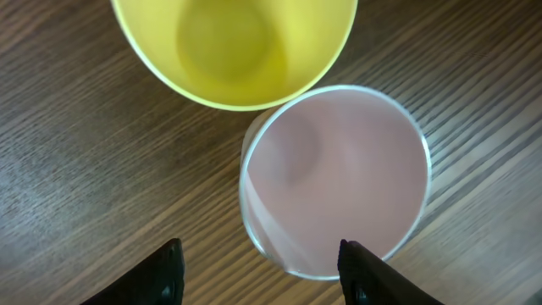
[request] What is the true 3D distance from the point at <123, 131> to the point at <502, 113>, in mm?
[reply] The vector from the point at <123, 131> to the point at <502, 113> has a length of 276 mm.
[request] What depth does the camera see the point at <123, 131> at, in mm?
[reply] In this image, the depth of the point at <123, 131> is roughly 163 mm.
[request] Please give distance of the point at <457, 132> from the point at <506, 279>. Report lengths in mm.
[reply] The Euclidean distance from the point at <457, 132> to the point at <506, 279> measures 158 mm.
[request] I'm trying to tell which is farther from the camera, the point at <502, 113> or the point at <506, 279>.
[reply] Between the point at <502, 113> and the point at <506, 279>, the more distant from the lens is the point at <506, 279>.
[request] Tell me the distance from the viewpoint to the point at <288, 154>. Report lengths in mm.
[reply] The estimated depth of the point at <288, 154> from the camera is 185 mm.
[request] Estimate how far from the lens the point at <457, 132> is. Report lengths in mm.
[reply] In camera coordinates, the point at <457, 132> has a depth of 209 mm.
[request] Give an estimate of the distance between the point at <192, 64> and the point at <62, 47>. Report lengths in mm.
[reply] The straight-line distance between the point at <192, 64> and the point at <62, 47> is 70 mm.
